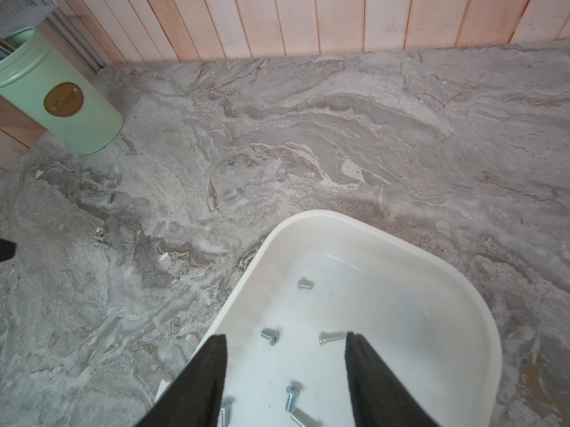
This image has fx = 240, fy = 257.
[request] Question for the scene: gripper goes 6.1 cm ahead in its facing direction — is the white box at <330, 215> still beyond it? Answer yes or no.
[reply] Yes.
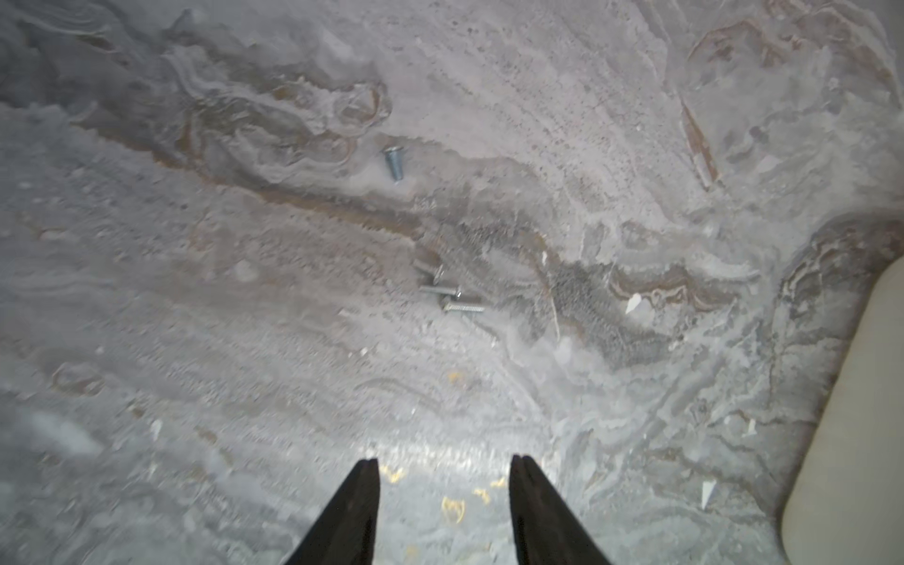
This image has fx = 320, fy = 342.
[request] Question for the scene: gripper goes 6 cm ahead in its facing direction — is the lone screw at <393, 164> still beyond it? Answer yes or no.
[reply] Yes.
